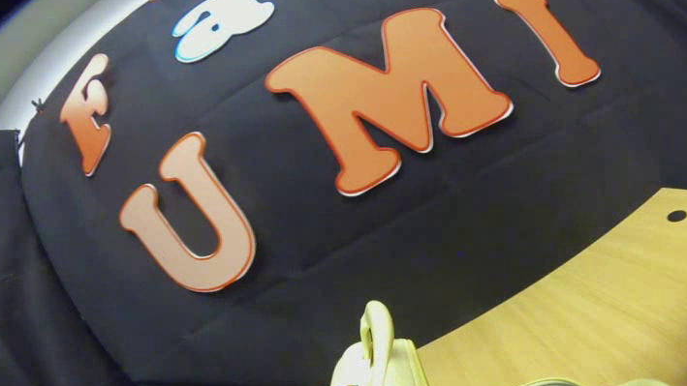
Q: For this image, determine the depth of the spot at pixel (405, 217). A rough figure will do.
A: 32 centimetres
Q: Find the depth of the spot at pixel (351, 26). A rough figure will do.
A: 30 centimetres
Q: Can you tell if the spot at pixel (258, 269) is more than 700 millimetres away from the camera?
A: nope
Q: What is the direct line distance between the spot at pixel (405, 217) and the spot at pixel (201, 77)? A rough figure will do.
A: 31 centimetres
